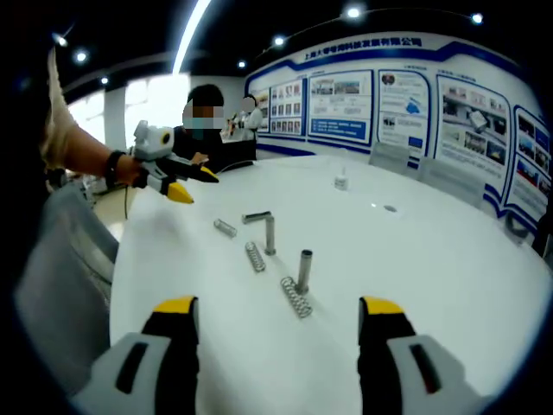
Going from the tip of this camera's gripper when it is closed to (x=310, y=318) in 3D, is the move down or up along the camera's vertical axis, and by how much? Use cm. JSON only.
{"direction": "down", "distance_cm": 4.5}

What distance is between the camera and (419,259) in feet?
0.769

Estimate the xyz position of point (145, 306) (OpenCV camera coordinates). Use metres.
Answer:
(-0.159, 0.109, 0.152)

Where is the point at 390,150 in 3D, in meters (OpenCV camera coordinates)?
(1.188, -0.688, 1.589)

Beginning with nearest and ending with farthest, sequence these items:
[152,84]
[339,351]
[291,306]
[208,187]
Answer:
[339,351], [291,306], [208,187], [152,84]

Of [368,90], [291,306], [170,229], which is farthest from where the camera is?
[368,90]

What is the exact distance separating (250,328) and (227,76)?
5.403 metres

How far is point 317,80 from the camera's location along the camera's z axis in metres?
2.262

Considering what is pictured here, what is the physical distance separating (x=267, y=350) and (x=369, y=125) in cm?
243.8

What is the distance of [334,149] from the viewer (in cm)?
249.6

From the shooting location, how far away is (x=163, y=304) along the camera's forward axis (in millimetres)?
86

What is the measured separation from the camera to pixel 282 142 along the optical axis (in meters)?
3.491

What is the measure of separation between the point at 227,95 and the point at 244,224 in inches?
197.52

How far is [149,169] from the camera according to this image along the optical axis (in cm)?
24.5

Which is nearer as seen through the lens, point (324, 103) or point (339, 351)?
point (339, 351)

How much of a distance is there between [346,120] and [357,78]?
0.654 meters

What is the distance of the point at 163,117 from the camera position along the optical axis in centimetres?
326.0

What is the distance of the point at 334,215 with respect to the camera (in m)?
0.373

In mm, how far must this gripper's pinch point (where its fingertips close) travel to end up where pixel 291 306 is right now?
66

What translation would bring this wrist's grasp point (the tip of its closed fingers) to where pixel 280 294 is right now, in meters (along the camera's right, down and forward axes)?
(-0.003, 0.029, 0.069)

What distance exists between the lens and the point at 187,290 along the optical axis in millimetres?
187

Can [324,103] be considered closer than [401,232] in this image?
No

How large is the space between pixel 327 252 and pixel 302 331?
0.444 feet

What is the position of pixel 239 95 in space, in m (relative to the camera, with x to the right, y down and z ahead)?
(-1.083, -3.260, 4.138)

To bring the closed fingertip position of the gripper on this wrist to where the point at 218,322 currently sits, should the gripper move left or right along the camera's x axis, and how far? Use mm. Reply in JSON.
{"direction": "left", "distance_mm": 66}

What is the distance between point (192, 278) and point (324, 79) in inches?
117.98
